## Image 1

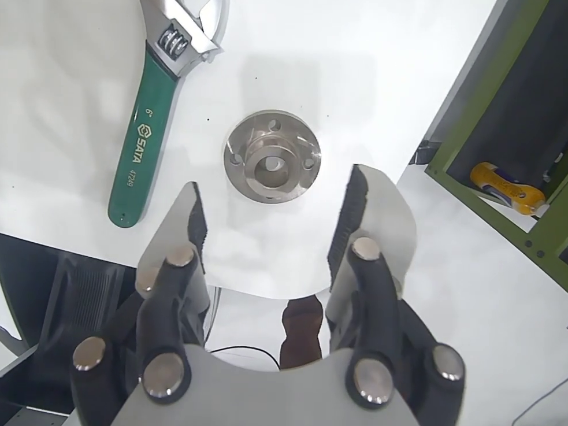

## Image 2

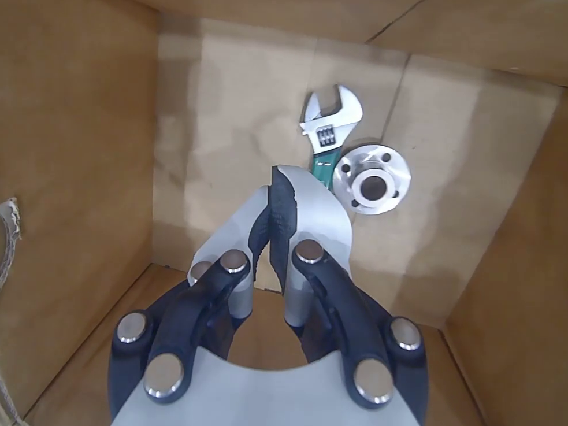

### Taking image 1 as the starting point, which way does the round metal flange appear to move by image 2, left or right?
right

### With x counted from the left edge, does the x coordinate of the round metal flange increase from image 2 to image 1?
no

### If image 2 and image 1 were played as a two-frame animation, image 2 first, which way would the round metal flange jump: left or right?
left

